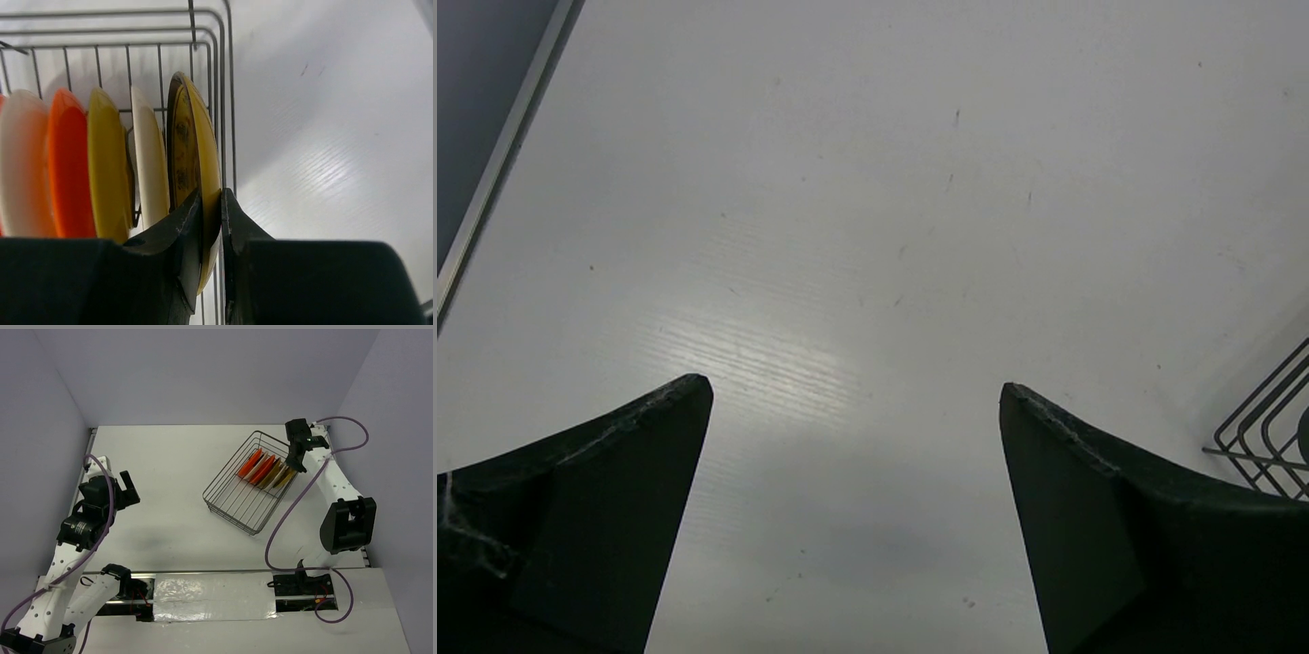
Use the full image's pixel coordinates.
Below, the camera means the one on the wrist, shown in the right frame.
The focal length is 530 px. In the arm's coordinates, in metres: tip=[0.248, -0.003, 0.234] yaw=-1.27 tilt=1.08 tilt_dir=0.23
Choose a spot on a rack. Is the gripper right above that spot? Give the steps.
Rack: at (1268, 429)
Going straight down, the gripper lands at: (823, 419)
Error right in the image ~ 0.335 m
Error up in the image ~ -0.006 m
Image right, in the arm's axes = (cos(yaw), sin(yaw)) = (cos(-1.27), sin(-1.27)) = (0.296, -0.955)
Image up, in the arm's axes = (-sin(yaw), cos(yaw)) = (0.955, 0.296)
Move = error right * image right + error up * image up = 0.335 * (0.296, -0.955) + (-0.006) * (0.955, 0.296) = (0.093, -0.322) m
New position = tip + move = (0.248, -0.003) + (0.093, -0.322) = (0.341, -0.325) m
Length of the move = sqrt(0.093**2 + (-0.322)**2) = 0.335 m
Lined up (within 0.02 m)? 0.335 >= 0.02, so no
